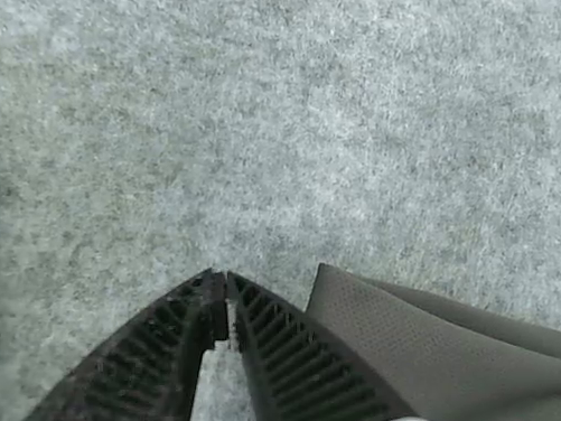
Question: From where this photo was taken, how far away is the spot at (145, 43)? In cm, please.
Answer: Estimated at 15.9 centimeters.

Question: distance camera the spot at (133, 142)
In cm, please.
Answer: I'd say 15.5 centimeters.

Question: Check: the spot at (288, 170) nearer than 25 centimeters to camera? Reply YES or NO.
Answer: YES

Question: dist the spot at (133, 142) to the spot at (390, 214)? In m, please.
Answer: Straight line: 0.087 meters.

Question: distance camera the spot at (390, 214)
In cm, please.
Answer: Roughly 17.3 centimeters from the viewpoint.

